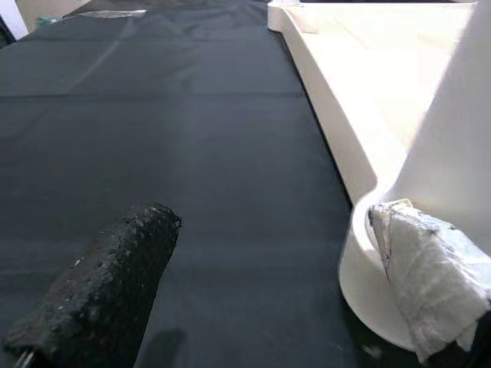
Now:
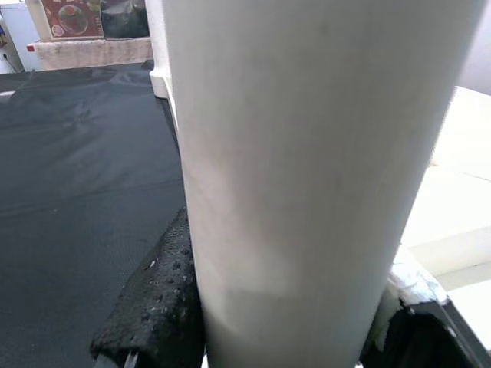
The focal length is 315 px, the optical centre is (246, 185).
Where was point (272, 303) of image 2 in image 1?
out of view
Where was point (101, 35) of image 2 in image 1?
out of view
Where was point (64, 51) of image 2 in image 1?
out of view
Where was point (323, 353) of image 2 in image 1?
out of view
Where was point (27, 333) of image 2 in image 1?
[171, 185]
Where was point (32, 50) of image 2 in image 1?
out of view
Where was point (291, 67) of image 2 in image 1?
out of view
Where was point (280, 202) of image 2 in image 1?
out of view
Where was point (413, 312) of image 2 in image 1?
out of view
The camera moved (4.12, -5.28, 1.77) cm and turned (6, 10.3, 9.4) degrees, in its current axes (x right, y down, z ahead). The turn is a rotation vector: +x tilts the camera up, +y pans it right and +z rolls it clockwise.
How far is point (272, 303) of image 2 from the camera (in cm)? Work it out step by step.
Same point in image 1: out of view, so can't triangulate
Depth by eye: about 5.5 cm
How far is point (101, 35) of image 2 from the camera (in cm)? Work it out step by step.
Same point in image 1: out of view, so can't triangulate
Depth by eye: about 125.6 cm
